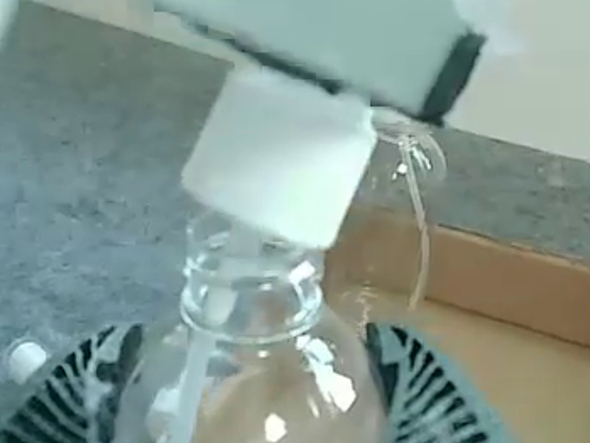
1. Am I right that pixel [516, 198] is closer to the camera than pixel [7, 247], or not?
no
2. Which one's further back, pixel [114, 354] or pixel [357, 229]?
pixel [357, 229]
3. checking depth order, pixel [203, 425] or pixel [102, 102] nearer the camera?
pixel [203, 425]
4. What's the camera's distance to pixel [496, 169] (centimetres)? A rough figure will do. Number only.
46
